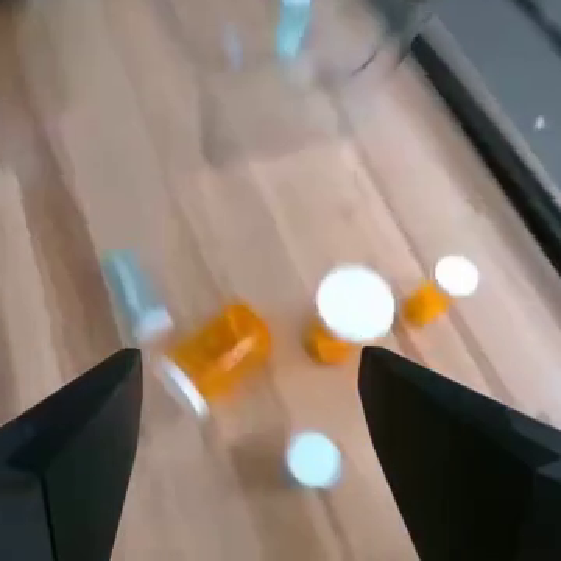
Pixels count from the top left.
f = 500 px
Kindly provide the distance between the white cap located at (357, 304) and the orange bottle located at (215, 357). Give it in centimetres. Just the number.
9.0
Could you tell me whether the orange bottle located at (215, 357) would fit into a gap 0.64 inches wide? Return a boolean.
false
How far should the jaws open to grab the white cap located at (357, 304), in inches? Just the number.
1.8
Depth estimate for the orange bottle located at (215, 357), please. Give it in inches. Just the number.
12.2
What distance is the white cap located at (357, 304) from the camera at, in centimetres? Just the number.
28.4
